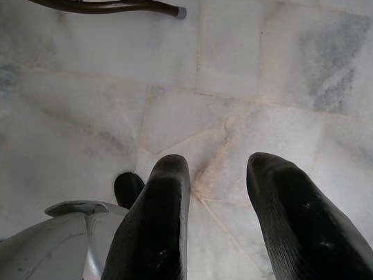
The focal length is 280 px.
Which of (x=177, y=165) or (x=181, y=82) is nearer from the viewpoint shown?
(x=177, y=165)

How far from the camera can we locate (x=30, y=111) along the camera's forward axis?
0.659 m

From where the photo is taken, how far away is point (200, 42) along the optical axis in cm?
67.3

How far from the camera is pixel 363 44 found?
678 mm

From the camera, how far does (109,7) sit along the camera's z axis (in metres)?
0.551

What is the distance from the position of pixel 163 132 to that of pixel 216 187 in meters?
0.177

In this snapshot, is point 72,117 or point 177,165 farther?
point 72,117

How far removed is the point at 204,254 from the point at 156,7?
0.561 metres

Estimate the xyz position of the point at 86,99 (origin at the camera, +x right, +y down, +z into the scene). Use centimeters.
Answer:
(-23.8, -9.6, 66.1)

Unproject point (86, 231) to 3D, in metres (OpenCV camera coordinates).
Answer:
(-0.087, 0.080, 0.240)

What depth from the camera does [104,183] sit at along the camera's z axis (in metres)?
0.644

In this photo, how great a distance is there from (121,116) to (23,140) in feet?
0.779

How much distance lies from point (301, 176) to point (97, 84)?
2.148 feet

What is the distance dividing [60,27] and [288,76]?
56.6 cm

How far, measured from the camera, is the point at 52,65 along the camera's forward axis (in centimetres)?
66.9

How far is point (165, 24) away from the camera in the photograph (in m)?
0.676

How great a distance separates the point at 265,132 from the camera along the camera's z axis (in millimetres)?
657

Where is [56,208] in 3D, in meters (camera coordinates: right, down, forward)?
(-0.140, 0.074, 0.297)

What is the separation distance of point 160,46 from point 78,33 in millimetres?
204

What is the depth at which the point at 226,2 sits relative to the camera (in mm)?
682

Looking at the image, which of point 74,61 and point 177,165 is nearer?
point 177,165
